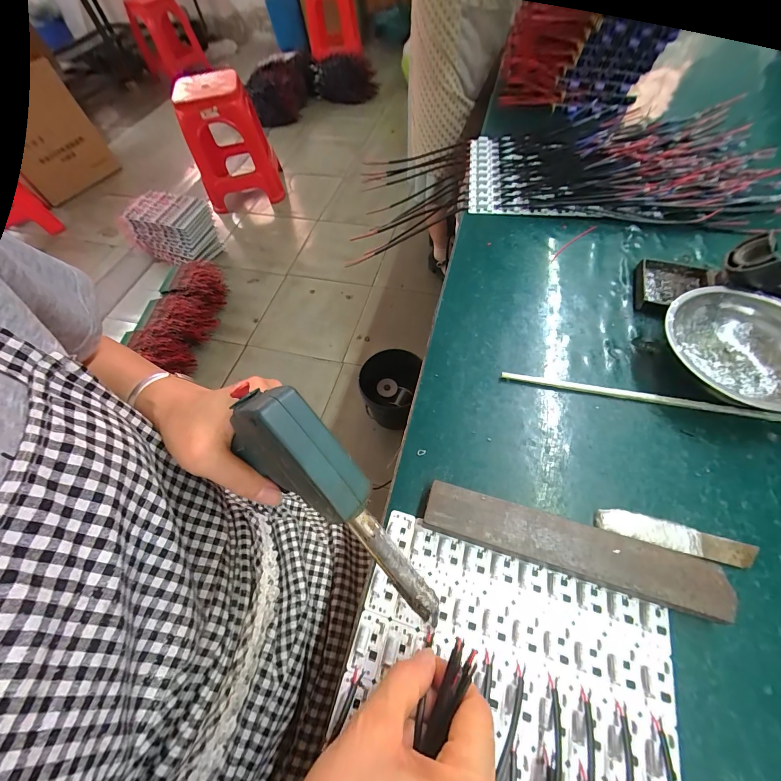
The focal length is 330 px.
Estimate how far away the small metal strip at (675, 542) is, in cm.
24.0
